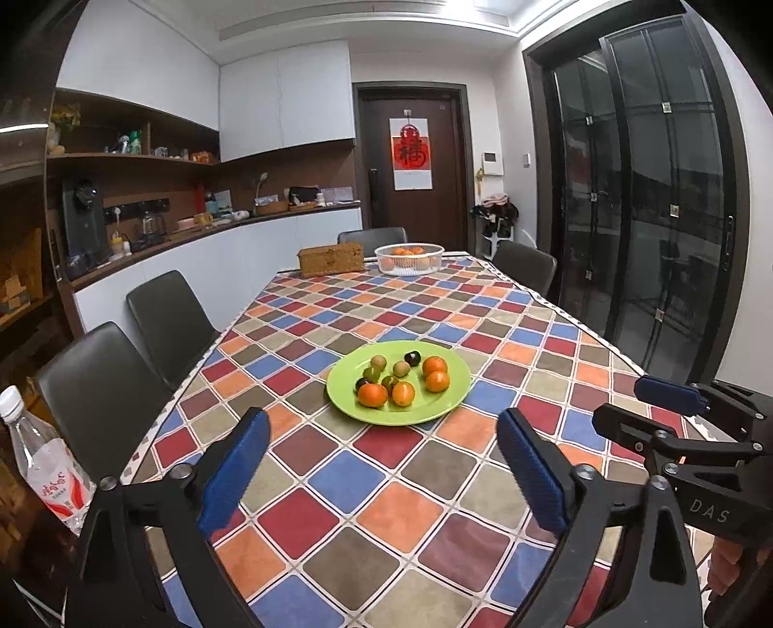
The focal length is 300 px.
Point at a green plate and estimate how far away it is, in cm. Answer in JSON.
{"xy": [457, 389], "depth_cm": 41.3}
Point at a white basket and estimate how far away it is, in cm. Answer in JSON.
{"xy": [387, 266], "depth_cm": 106.6}
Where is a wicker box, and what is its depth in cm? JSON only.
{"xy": [331, 260], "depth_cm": 111.1}
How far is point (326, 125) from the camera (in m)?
1.69
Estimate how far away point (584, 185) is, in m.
1.40
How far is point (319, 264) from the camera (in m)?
1.11
